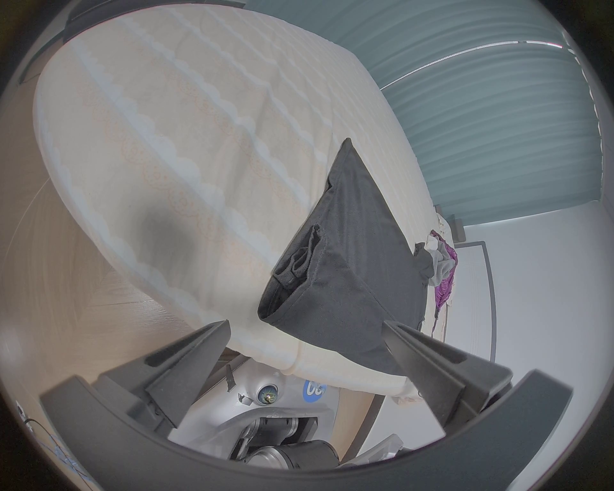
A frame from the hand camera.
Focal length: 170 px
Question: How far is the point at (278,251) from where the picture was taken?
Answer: 15.5 centimetres

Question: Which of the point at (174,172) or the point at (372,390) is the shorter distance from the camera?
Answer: the point at (174,172)

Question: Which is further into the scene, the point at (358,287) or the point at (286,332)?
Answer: the point at (358,287)

